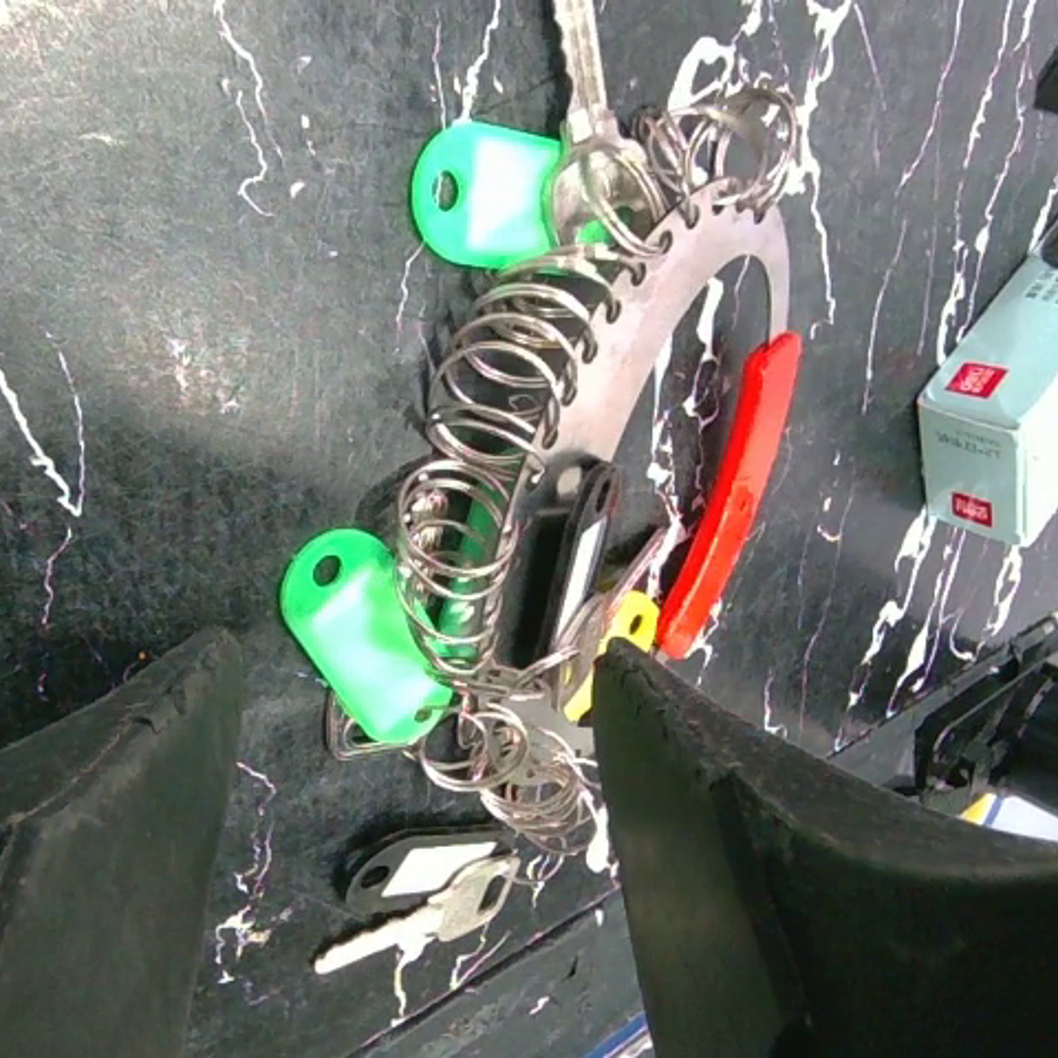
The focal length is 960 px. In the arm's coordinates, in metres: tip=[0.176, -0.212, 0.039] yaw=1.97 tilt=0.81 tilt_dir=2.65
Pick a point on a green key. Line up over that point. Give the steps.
Green key: pixel (344, 616)
Going straight down, the gripper lands at: (343, 608)
Gap right in the image ≈ 0.000 m
Gap up in the image ≈ -0.002 m
Image right, in the arm's axes = (cos(yaw), sin(yaw)) = (cos(1.97), sin(1.97)) = (-0.389, 0.921)
Image up, in the arm's axes = (-sin(yaw), cos(yaw)) = (-0.921, -0.389)
Move = gap right × image right + gap up × image up = 0.000 × (-0.389, 0.921) + (-0.002) × (-0.921, -0.389) = (0.002, 0.001) m
Target = tip + move = (0.176, -0.212) + (0.002, 0.001) = (0.178, -0.211) m
Distance to move = √(0.002² + 0.001²) = 0.002 m
Already lined up (within 0.02 m)? 0.002 < 0.02, so yes
